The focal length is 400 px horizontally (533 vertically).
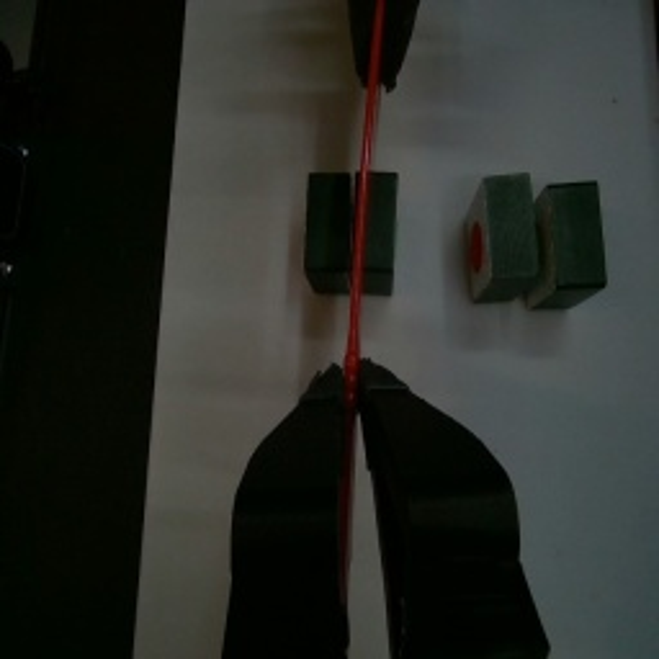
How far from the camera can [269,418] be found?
0.22 m

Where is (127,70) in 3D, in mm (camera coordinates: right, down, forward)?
(-131, -124, 254)

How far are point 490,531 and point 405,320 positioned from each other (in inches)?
5.88

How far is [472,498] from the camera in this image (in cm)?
7.2

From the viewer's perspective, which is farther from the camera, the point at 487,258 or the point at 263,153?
the point at 263,153

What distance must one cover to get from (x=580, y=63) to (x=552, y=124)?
0.03 m

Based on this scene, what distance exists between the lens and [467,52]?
0.23 meters

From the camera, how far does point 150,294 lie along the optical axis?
233 millimetres

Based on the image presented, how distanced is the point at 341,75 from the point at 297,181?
0.06 metres

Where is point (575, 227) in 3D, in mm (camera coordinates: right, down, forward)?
(108, -34, 177)

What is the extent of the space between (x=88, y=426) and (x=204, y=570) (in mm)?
91

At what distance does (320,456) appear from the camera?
84mm

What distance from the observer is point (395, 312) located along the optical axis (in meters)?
0.22

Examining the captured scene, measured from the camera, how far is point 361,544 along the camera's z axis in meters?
0.20

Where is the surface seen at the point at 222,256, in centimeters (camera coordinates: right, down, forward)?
(-6.3, -3.2, 23.2)

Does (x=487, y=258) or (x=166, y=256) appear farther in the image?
(x=166, y=256)

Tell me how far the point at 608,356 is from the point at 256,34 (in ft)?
0.80

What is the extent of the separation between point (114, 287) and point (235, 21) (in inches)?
5.66

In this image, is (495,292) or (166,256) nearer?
(495,292)

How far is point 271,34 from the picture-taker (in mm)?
247

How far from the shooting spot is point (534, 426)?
20.3 centimetres
